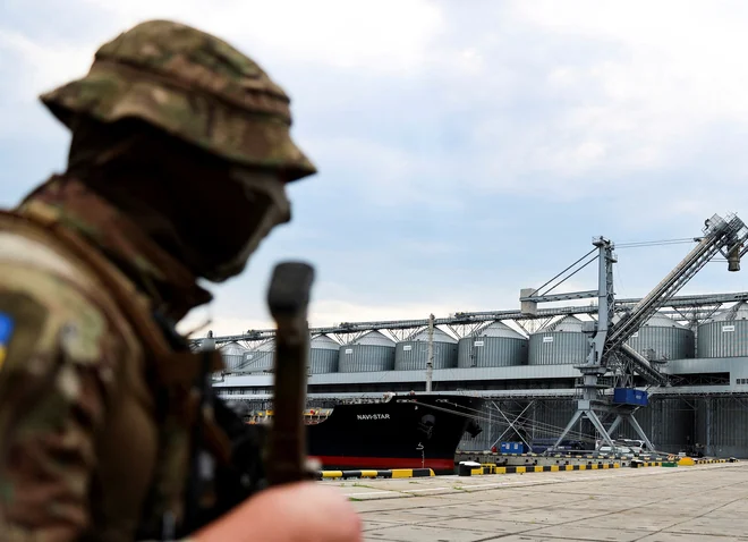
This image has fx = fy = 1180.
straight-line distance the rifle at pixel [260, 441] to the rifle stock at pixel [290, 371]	0.4 feet
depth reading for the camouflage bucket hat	4.7 feet
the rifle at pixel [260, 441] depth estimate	4.9 feet
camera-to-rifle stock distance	4.7 feet
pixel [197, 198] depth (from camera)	4.8 feet
